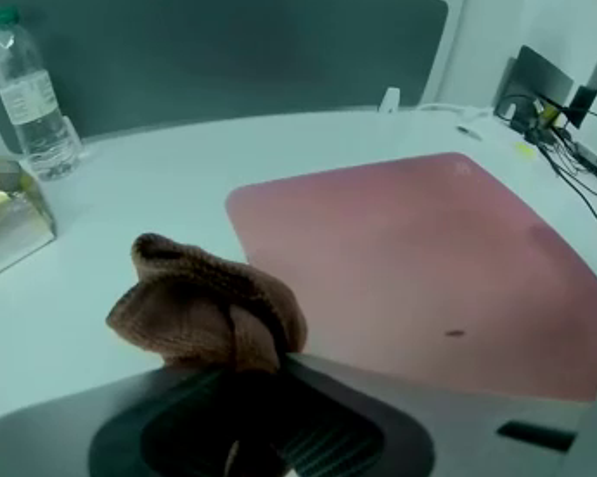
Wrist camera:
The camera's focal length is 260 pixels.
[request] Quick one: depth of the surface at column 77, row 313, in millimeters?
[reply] Around 151 mm.
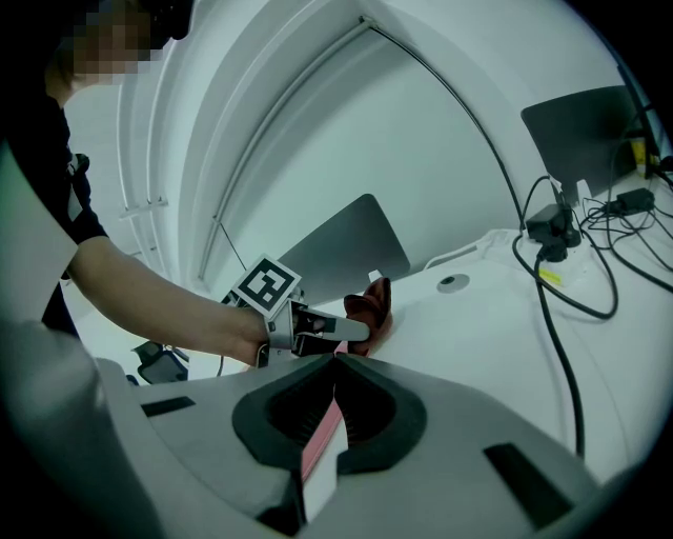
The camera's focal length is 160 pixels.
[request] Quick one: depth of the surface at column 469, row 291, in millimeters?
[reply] Around 225 mm.
